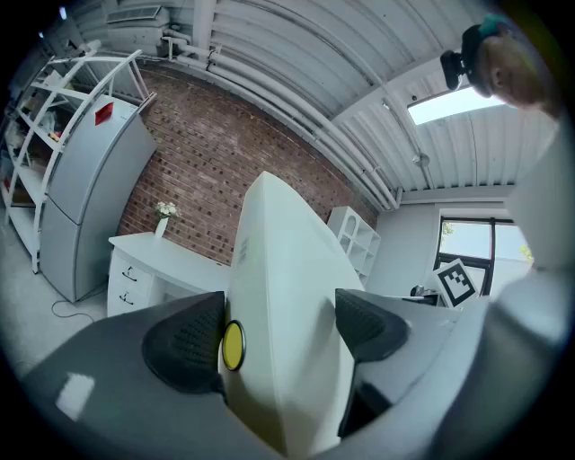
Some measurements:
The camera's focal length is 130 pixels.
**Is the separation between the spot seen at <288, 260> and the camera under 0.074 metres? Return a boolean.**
false

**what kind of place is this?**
Indoor room with an industrial look

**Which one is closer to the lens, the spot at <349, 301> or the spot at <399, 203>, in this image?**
the spot at <349, 301>

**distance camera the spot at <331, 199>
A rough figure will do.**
approximately 1.8 metres

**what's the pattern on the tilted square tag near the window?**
Black and white blocky fiducial marker

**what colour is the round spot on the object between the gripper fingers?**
The round spot is yellow.

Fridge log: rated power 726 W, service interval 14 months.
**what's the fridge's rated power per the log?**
726 W

